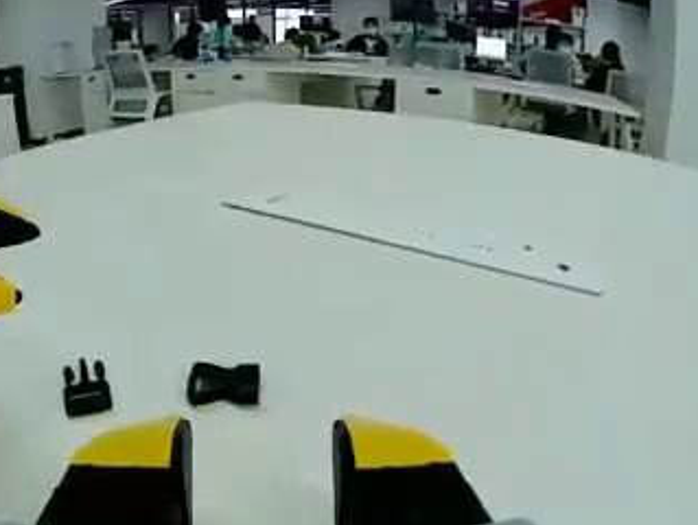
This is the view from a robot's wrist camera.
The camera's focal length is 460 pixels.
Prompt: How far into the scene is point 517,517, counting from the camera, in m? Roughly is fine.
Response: 0.13 meters.

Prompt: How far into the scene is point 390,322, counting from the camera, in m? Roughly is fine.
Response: 0.23 meters.

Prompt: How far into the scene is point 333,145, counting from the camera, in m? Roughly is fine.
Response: 0.58 meters.

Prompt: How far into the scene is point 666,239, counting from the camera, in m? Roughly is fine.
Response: 0.34 meters.

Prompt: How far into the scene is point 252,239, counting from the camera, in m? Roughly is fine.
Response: 0.31 meters.

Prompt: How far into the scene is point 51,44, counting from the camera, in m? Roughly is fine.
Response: 3.40 meters.

